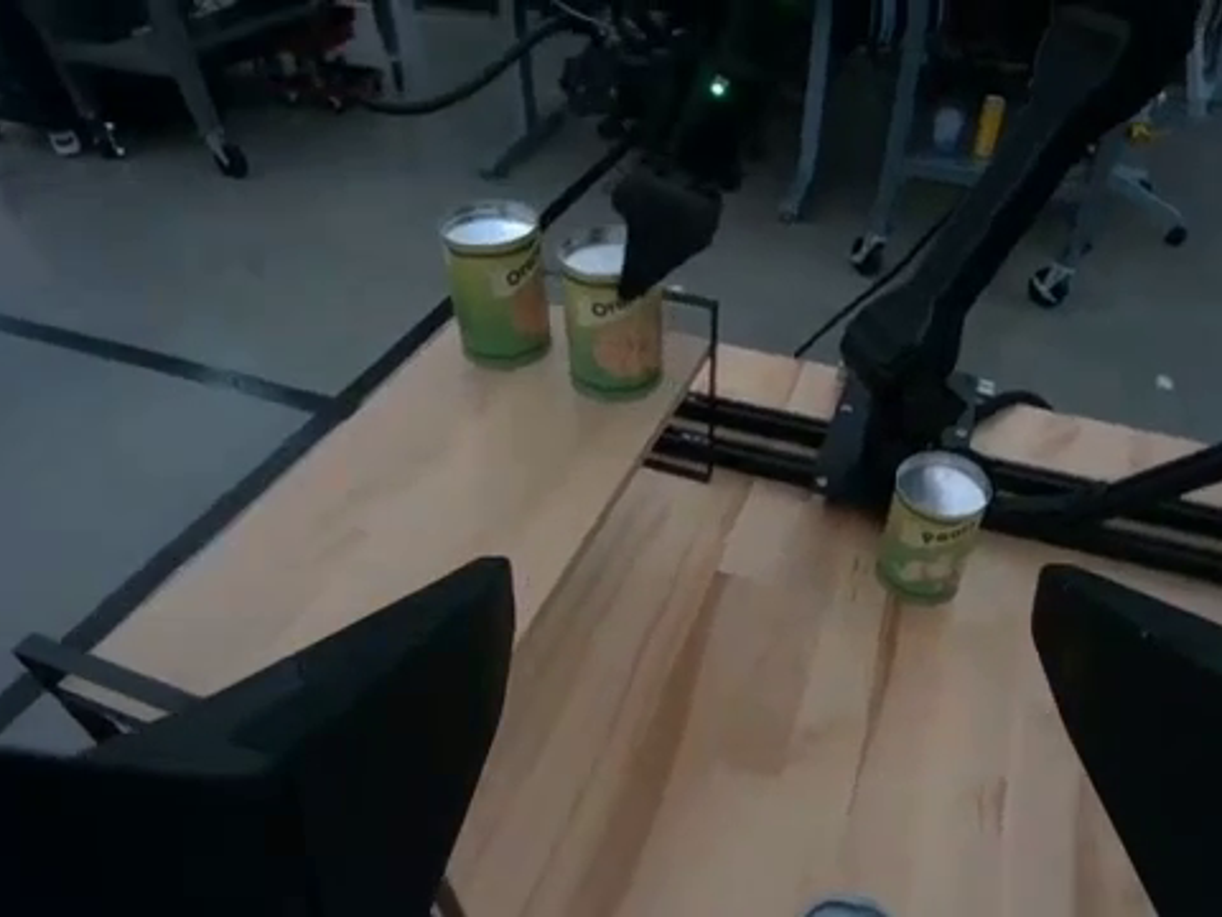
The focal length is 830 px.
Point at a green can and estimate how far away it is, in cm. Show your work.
Position in the image: (614, 329)
Endpoints: (607, 227), (621, 397)
Apparent size = sqrt((621 - 607)**2 + (397 - 227)**2) = 171 px
Physical size ~ 11.2 cm
Depth = focal length * physical size / apparent size = 830 * 11.2 / 171 = 54.4 cm
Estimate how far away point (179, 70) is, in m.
3.06
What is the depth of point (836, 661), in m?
0.60
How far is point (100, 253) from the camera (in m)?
2.76
